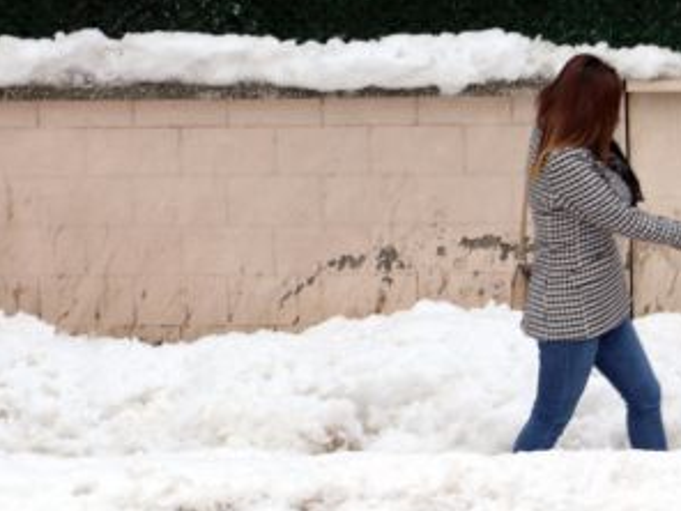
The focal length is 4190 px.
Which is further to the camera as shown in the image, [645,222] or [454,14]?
[454,14]

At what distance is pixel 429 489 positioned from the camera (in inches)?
337

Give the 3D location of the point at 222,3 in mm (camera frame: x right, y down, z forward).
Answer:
(-523, -1112, 18490)

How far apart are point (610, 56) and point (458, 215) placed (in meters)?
0.96

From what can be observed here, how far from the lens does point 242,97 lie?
59.7 ft

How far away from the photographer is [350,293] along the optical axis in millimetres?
18349

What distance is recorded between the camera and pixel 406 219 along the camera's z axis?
18.3 metres

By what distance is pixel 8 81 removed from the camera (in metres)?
18.2

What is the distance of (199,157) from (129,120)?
344mm

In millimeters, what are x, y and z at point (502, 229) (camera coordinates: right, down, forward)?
(709, -116, 18346)

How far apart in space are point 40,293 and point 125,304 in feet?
1.24

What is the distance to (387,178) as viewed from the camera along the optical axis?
18257 millimetres

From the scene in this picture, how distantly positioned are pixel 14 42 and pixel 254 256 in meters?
1.41

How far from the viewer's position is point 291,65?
1823 centimetres

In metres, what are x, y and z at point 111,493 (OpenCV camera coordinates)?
(-0.47, 0.49, 8.56)

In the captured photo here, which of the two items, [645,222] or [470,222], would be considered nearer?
[645,222]

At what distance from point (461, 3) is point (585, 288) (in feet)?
19.0

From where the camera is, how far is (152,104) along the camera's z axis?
18.3 metres

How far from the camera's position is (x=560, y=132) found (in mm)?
12765

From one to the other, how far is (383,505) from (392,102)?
980 cm
